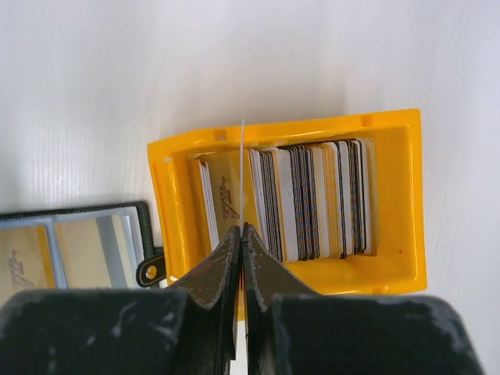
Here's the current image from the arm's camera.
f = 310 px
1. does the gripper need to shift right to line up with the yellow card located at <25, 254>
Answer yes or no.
No
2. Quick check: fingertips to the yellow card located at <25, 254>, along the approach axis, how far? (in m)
Approximately 0.038 m
